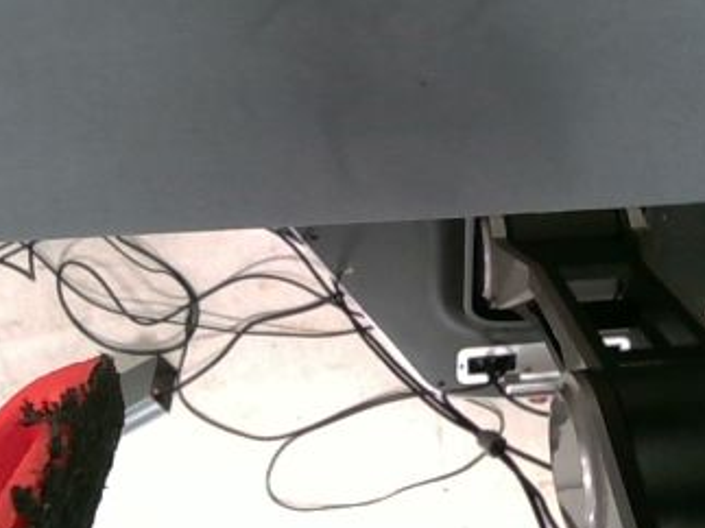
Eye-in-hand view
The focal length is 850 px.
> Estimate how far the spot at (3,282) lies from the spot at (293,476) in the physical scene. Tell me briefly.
Just about 0.63m.
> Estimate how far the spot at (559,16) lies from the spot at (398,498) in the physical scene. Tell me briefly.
Just about 1.53m.
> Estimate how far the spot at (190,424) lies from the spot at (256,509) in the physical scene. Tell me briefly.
Just about 0.25m.
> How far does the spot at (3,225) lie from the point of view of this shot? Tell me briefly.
That's 0.24m.
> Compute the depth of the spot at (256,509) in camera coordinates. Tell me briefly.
About 1.66m.
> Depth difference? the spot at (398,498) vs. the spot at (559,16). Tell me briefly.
About 1.44m.
